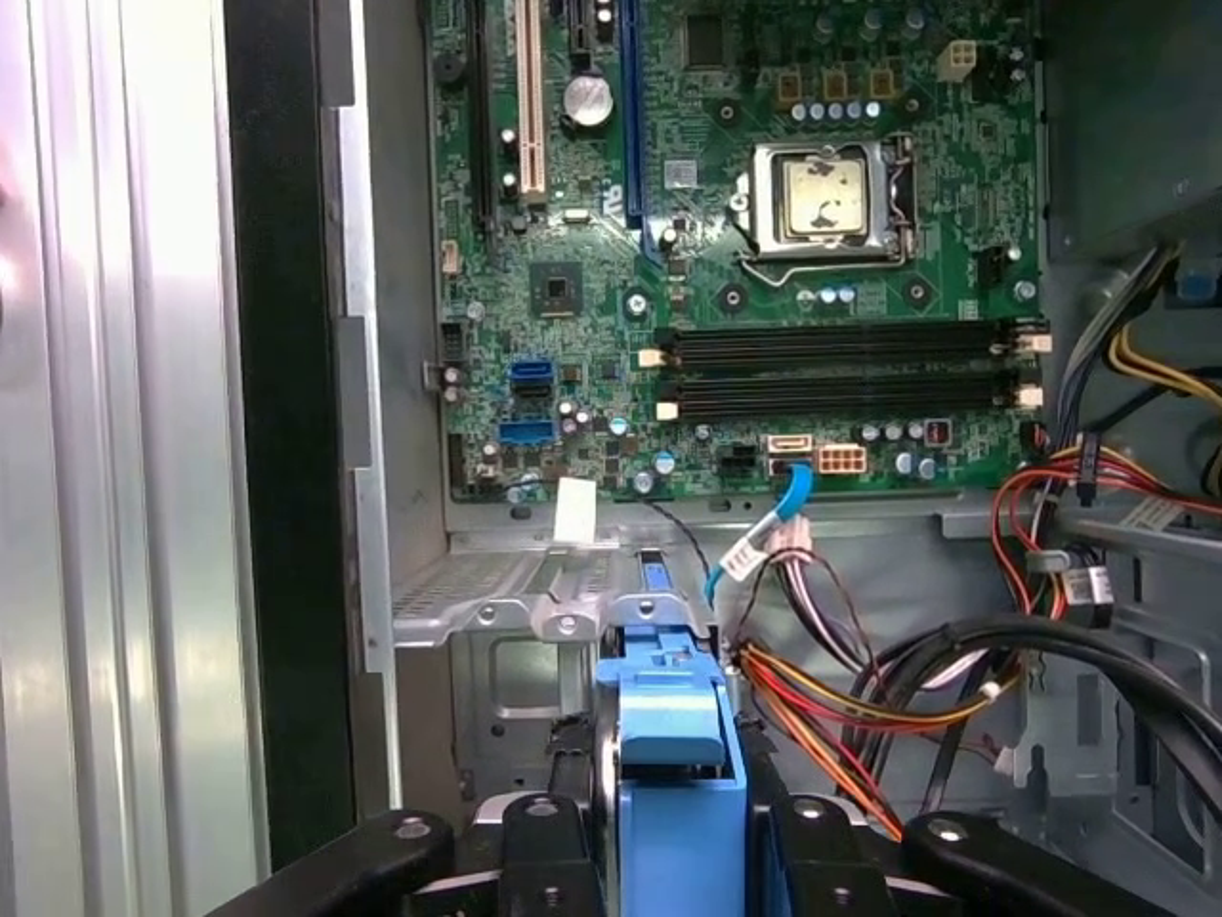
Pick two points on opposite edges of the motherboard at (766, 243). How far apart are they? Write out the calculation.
Real size: about 24.3 cm
Endpoints: (438, 252), (1035, 236)
Size in pixels = sqrt((1035 - 438)^2 + (252 - 236)^2) = 597 px
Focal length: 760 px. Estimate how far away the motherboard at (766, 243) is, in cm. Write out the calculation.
Distance from the camera = focal length * real size / size in pixels = 760 * 24.3 / 597 = 30.9 cm
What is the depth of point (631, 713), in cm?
12.5
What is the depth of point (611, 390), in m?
0.31
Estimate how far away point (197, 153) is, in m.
0.33
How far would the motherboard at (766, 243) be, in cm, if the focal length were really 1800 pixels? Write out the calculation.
Distance from the camera = focal length * real size / size in pixels = 1800 * 24.3 / 597 = 73.3 cm
